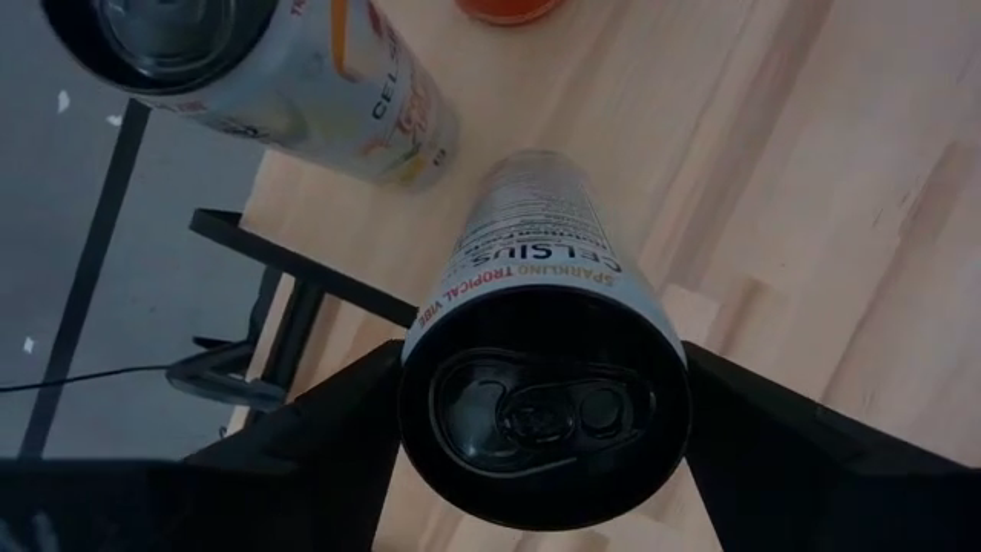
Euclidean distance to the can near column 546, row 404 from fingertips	2 centimeters
